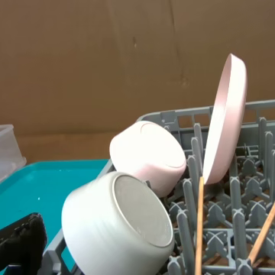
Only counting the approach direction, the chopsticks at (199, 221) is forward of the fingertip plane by 14.4 cm.
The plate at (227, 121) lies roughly 19.7 cm from the fingertips.
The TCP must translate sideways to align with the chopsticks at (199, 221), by 4.0 cm right.
